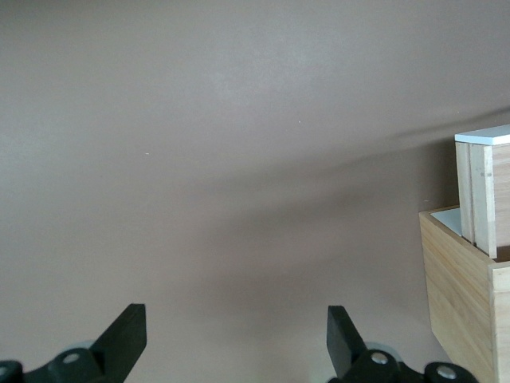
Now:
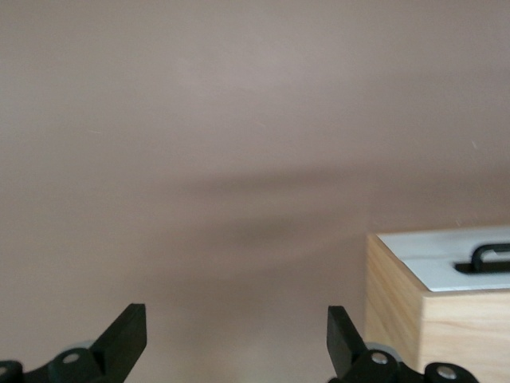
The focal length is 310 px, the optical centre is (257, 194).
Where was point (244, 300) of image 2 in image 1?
[304, 294]
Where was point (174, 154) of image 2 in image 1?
[218, 165]
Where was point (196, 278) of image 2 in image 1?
[255, 279]
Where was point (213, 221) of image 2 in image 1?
[264, 222]
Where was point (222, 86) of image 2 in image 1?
[253, 93]
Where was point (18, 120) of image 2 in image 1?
[77, 159]
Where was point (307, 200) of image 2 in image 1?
[351, 189]
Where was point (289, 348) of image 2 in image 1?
hidden
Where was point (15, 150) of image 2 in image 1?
[78, 186]
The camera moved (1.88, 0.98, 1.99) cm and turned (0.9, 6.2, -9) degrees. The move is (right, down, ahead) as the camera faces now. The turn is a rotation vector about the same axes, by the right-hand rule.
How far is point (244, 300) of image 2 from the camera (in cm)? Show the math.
Match in image 1: (304, 294)
Lens distortion: small
Corrected for the turn = (304, 294) rotated by (-0.9, -6.2, 9) degrees = (254, 302)
Parallax in x = 254 - 244 = 10 px
Pixels from centre = 254 - 257 = -3 px
Depth = (focal length * move right - pixels from centre * move ahead) / parallax = (310 * 1.88 - (-3) * 1.99) / 10 = (582.8 - (-5.97)) / 10 = 588.77 / 10 = 58.9 cm
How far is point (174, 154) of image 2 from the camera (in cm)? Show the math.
Match in image 1: (218, 165)
Lens distortion: small
Corrected for the turn = (218, 165) rotated by (-0.9, -6.2, 9) degrees = (188, 161)
Parallax in x = 188 - 174 = 14 px
Pixels from centre = 188 - 257 = -69 px
Depth = (focal length * move right - pixels from centre * move ahead) / parallax = (310 * 1.88 - (-69) * 1.99) / 14 = (582.8 - (-137.31)) / 14 = 720.11 / 14 = 51.4 cm
